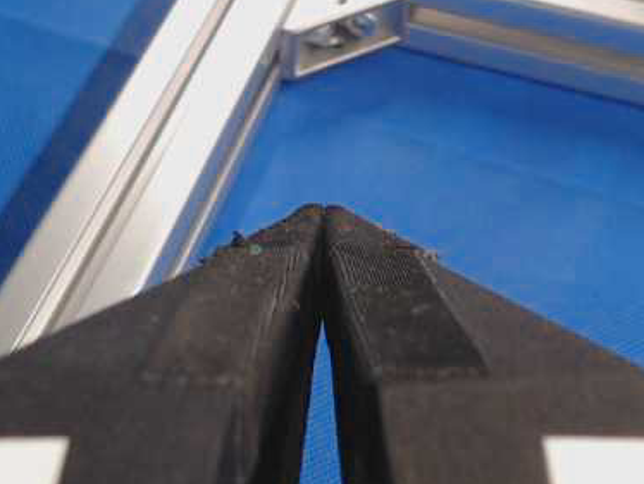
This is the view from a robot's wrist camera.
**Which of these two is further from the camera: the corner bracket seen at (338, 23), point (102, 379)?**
corner bracket seen at (338, 23)

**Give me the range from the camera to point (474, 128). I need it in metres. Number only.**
0.311

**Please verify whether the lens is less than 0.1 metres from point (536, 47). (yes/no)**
No

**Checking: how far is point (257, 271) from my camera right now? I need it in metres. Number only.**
0.113

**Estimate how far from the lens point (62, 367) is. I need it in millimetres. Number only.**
80

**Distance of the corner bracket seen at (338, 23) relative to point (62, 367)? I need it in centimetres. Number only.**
24.4

